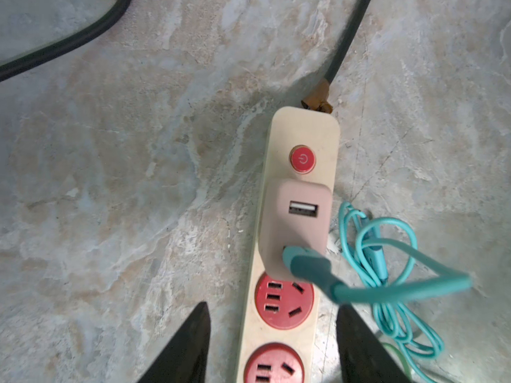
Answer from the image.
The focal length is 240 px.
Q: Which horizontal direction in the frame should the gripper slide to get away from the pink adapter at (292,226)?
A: Left
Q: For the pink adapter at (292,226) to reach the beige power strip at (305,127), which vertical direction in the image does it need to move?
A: Up
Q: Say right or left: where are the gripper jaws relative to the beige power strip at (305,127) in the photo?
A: Left
